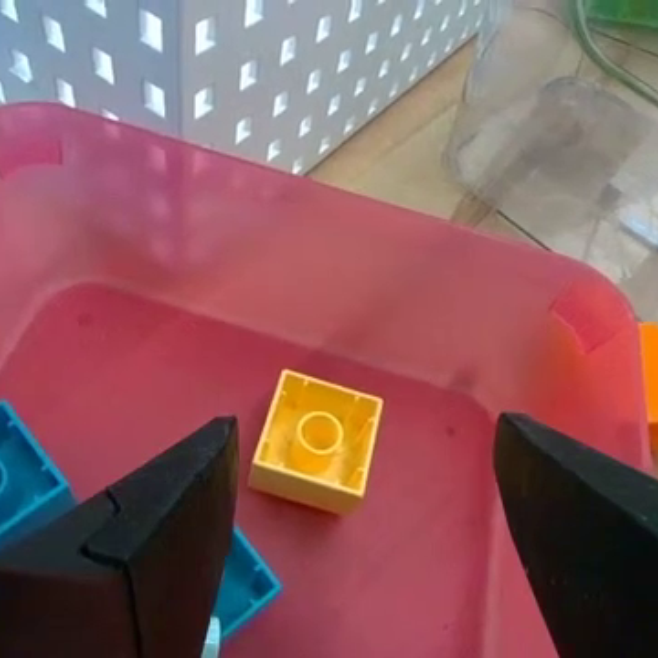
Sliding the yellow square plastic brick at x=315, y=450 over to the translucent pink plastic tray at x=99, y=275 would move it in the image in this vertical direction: up.
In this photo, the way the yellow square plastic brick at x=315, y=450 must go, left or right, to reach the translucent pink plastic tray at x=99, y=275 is left.
